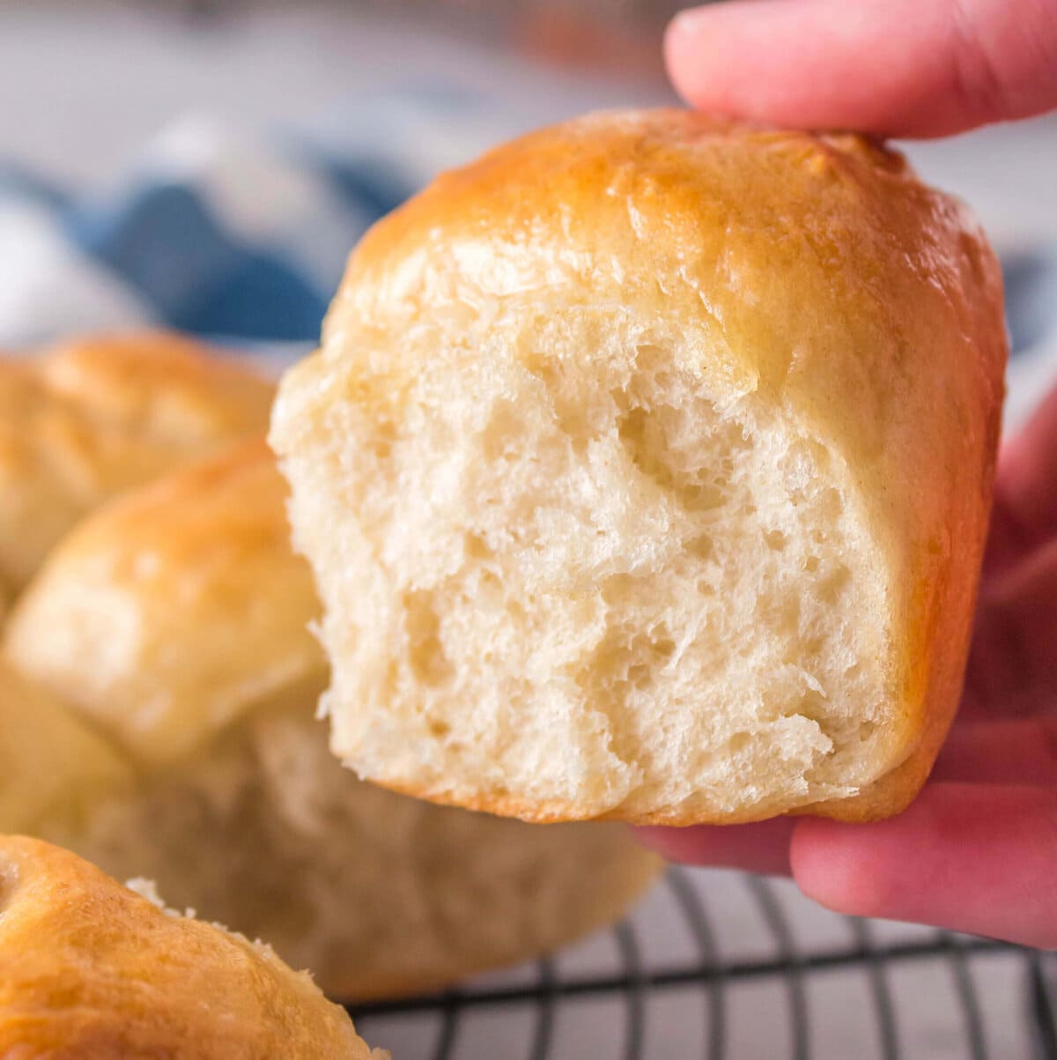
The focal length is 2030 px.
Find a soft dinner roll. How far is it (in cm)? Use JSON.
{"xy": [654, 477], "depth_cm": 18.4}
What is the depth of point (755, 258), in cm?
17.5
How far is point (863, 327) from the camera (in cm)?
17.6
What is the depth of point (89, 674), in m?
0.235
